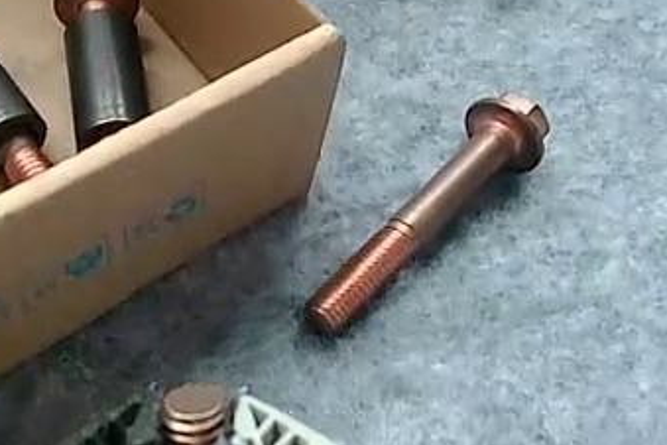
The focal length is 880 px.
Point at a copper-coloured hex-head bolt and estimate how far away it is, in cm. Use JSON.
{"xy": [508, 128], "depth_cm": 20.5}
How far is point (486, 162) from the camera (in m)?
0.204
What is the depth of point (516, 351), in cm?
19.2
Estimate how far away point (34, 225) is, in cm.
14.9
